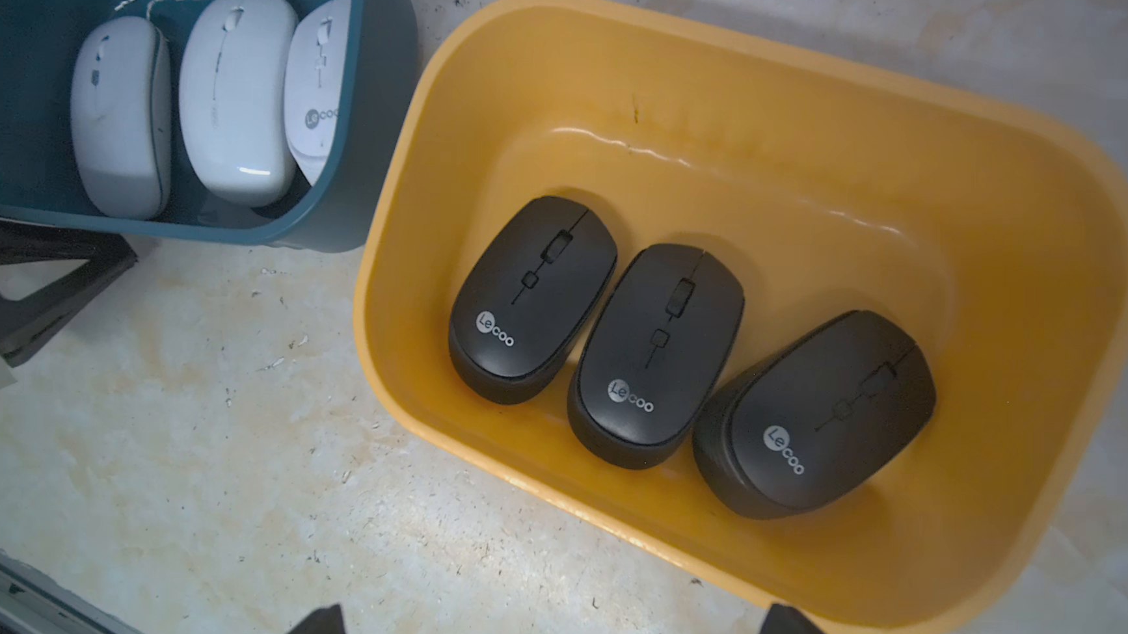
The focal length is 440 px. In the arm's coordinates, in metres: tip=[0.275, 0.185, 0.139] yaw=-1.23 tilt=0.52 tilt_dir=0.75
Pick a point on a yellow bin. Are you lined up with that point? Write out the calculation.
Yellow bin: pixel (866, 188)
Where the gripper would land: (598, 514)
Gap right in the picture: about 0.103 m
Gap up in the picture: about 0.118 m
Picture right, in the arm's axes = (cos(yaw), sin(yaw)) = (cos(-1.23), sin(-1.23)) = (0.334, -0.942)
Picture up, in the arm's axes = (-sin(yaw), cos(yaw)) = (0.942, 0.334)
Move = gap right * picture right + gap up * picture up = 0.103 * (0.334, -0.942) + 0.118 * (0.942, 0.334) = (0.146, -0.058) m
New position = tip + move = (0.275, 0.185) + (0.146, -0.058) = (0.421, 0.127) m
Distance to move = sqrt(0.146^2 + (-0.058)^2) = 0.157 m
Lined up (within 0.02 m)? 0.157 >= 0.02, so no
